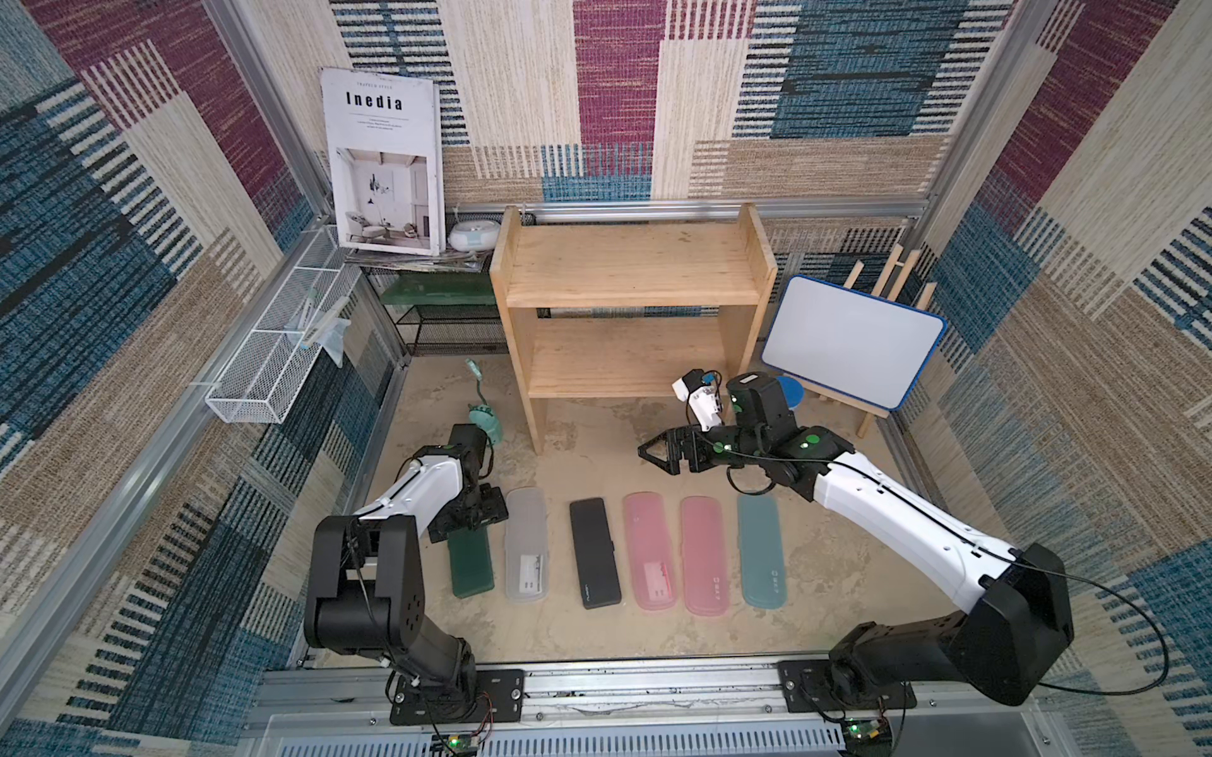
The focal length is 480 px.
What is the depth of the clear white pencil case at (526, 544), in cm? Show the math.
Real span ≈ 22.1 cm
Opposite edges: (526, 487), (526, 600)
Apparent span = 600 − 487 = 113 px
Depth = focal length × real span / apparent span = 480 × 22.1 / 113 = 93.9 cm
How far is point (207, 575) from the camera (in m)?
0.67
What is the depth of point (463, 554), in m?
0.87
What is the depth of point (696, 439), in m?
0.68
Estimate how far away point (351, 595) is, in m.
0.47
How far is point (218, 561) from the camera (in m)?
0.69
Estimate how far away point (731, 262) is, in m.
0.76
